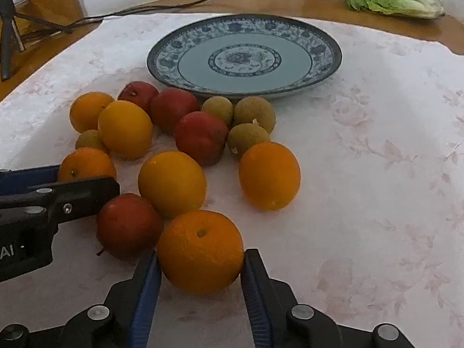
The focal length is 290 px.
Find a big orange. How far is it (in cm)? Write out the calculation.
Location: (200, 248)
Edges: (188, 213), (214, 290)
Span in pixels = sqrt((214 - 188)^2 + (290 - 213)^2) = 81 px
Physical span: about 3.2 cm
Depth = focal length * physical span / span in pixels = 290 * 3.2 / 81 = 11.5 cm
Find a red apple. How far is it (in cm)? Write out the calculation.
Location: (200, 133)
Edges: (179, 121), (223, 150)
Span in pixels = sqrt((223 - 179)^2 + (150 - 121)^2) = 53 px
Physical span: about 3.1 cm
Depth = focal length * physical span / span in pixels = 290 * 3.1 / 53 = 17.0 cm
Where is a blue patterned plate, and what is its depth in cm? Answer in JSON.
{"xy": [234, 56], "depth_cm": 25.8}
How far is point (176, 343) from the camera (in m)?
0.116
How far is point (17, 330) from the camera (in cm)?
6.3
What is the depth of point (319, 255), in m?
0.133
